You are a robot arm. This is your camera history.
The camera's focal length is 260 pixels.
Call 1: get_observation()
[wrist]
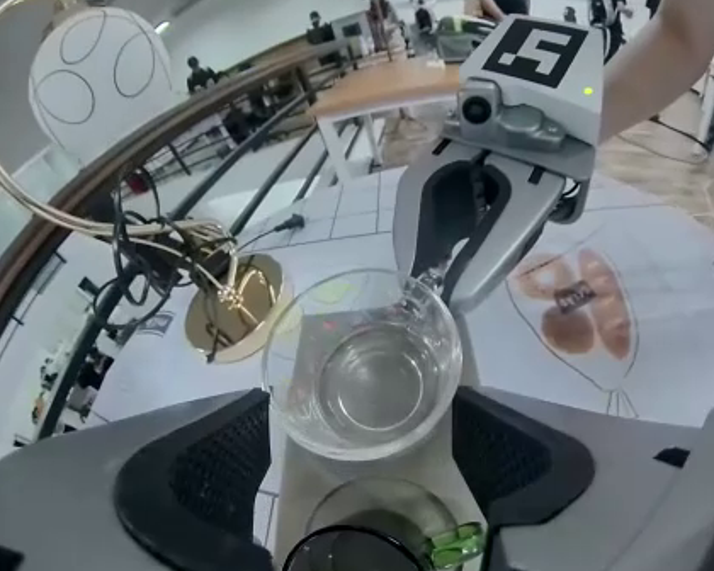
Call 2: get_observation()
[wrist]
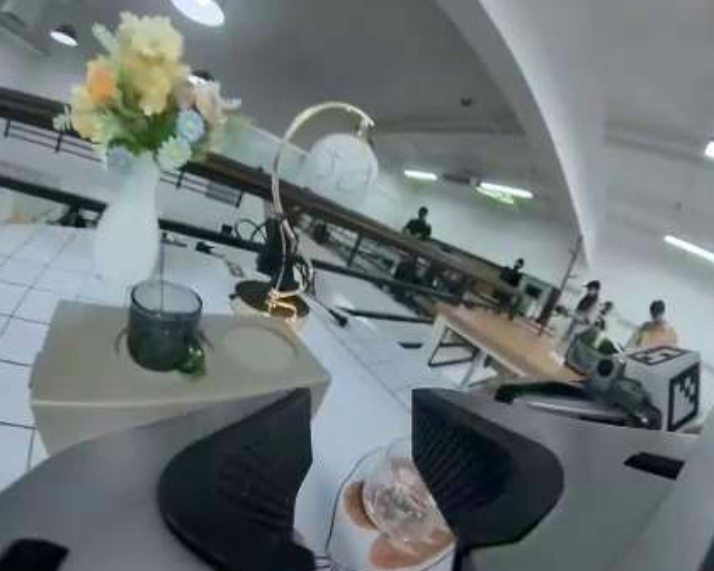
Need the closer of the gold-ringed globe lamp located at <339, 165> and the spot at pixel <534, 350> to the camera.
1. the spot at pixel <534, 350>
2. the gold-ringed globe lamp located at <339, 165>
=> 2. the gold-ringed globe lamp located at <339, 165>
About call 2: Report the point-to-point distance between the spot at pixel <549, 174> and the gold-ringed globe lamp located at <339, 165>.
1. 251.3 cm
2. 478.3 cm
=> 1. 251.3 cm
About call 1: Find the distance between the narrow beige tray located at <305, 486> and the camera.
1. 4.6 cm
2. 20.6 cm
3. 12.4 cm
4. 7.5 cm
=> 3. 12.4 cm
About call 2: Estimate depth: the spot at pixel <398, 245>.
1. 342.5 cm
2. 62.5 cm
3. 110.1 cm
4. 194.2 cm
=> 3. 110.1 cm
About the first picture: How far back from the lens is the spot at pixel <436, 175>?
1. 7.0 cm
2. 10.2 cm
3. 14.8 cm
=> 3. 14.8 cm
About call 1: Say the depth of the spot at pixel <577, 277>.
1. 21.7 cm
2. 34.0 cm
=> 1. 21.7 cm
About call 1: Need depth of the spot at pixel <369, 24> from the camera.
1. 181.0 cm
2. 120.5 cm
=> 1. 181.0 cm
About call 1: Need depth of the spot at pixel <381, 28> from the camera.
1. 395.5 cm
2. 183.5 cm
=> 2. 183.5 cm
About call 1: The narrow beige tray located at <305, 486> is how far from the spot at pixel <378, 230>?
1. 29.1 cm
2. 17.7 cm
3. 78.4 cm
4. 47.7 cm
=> 1. 29.1 cm
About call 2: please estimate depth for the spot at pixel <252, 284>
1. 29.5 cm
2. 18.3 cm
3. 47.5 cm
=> 3. 47.5 cm
